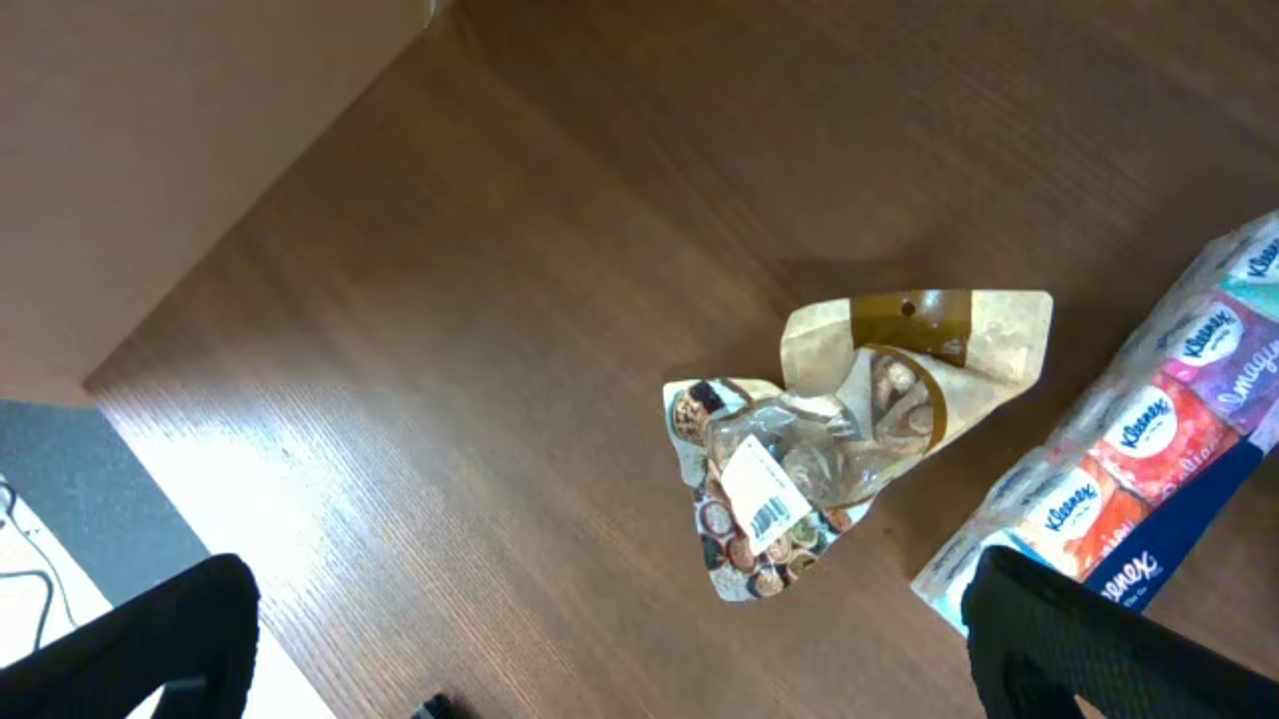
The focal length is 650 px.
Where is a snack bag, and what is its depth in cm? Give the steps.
Pixel: (904, 360)
Opposite edges: (693, 504), (1049, 302)
Apparent size = sqrt((1049 - 693)**2 + (504 - 302)**2) = 409 px
Physical size ~ 20.6 cm
Depth = focal length * physical size / apparent size = 650 * 20.6 / 409 = 32.7 cm
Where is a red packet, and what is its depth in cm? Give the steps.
Pixel: (1166, 438)
Opposite edges: (1119, 483), (1199, 402)
Apparent size = sqrt((1199 - 1119)**2 + (483 - 402)**2) = 114 px
Physical size ~ 5.6 cm
Depth = focal length * physical size / apparent size = 650 * 5.6 / 114 = 31.9 cm
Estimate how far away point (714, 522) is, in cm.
34.5
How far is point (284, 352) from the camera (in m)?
0.458
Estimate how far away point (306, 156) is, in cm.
48.5
